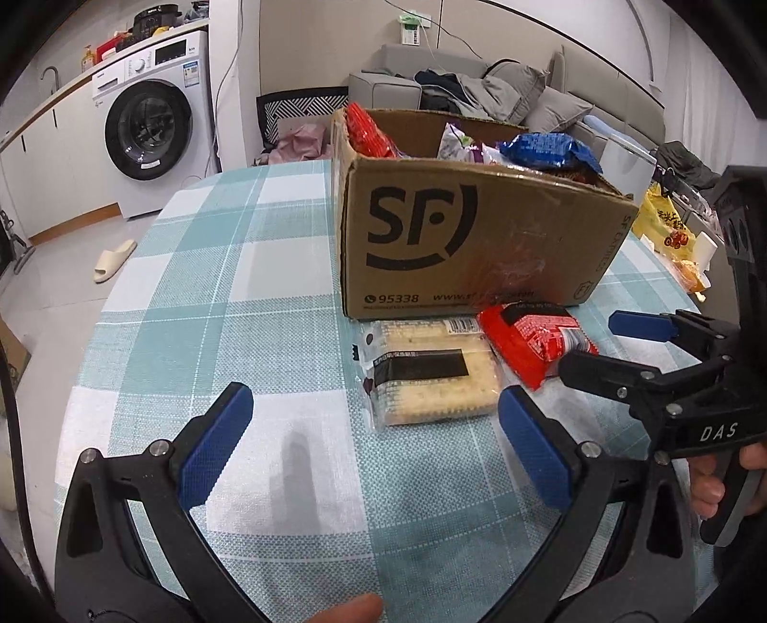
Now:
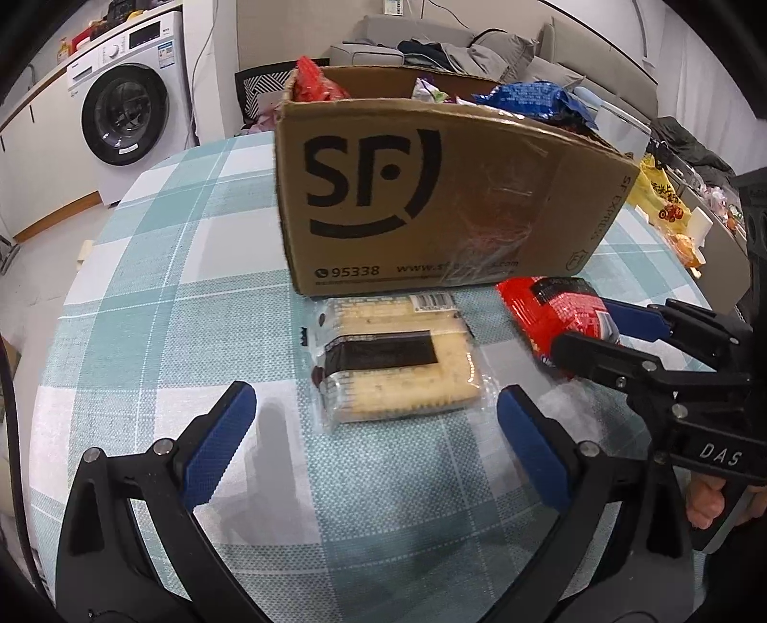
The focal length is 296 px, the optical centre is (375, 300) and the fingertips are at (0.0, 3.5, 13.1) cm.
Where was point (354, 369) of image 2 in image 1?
[401, 379]
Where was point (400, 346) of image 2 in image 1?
[437, 362]
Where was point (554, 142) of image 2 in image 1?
[566, 192]
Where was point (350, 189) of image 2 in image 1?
[403, 230]
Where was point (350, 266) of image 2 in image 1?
[394, 294]
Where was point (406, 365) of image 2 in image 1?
[443, 377]
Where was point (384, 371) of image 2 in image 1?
[425, 381]
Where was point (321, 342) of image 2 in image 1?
[370, 357]
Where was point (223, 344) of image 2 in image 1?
[276, 358]
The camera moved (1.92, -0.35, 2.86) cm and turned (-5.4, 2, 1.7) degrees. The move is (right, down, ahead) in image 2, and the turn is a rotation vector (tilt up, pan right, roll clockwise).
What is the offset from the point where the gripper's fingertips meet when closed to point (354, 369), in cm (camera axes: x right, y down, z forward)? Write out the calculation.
Same point in image 1: (401, 379)
Lens distortion: small
With the camera's turn undone = (401, 379) rotated by (5.4, -2, -1.7) degrees = (392, 349)
Shift in x = 392 − 354 = 38 px
Pixels from centre = 392 − 375 = 17 px
Depth = (focal length × move right − pixels from centre × move ahead) / shift = (296 × 1.92 − 17 × 2.86) / 38 = (568.32 − 48.62) / 38 = 519.7 / 38 = 13.7 cm
Right of the camera = (x − centre x) × depth / focal length = (354 − 375) × 13.7 / 296 = -1.0 cm
Down from the camera = (y − centre y) × depth / focal length = (369 − 300) × 13.7 / 296 = 3.2 cm
Offset = (right, down, depth) − fingertips = (-1.0, 3.2, 13.7) − (0.0, 3.5, 13.1) = (-1.0, -0.3, 0.6) cm
Is that point where the fingertips would close? maybe
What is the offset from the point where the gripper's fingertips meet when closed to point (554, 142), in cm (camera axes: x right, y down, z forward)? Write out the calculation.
Same point in image 1: (566, 192)
Lens distortion: too large to triangulate
Estimated depth ≈ 11.1 cm
Right of the camera ≈ 8.9 cm
Down from the camera ≈ -7.8 cm
Offset = (right, down, depth) − fingertips = (8.9, -7.8, 11.1) − (0.0, 3.5, 13.1) = (8.9, -11.3, -2.0) cm
Is that point where the fingertips would close? no
